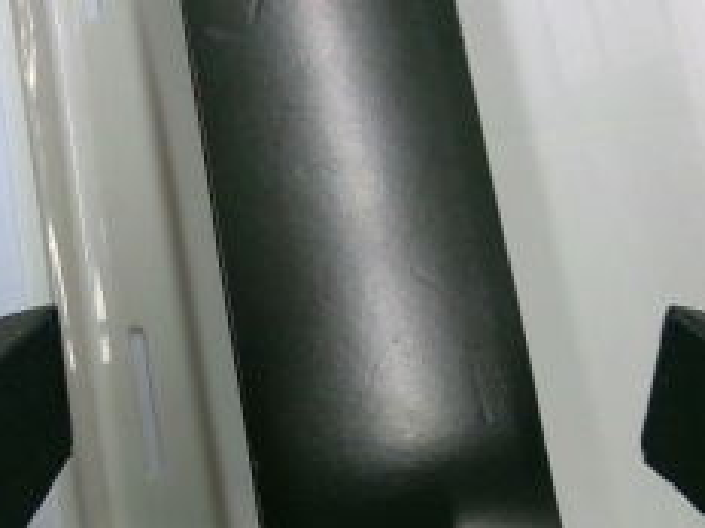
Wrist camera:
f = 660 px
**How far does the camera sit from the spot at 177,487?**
15.0 cm

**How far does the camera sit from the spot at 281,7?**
11.4 cm

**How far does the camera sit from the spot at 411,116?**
11.3 cm

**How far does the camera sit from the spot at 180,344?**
15.6 cm

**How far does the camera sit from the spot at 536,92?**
18.2 cm

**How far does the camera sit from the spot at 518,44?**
18.4 cm

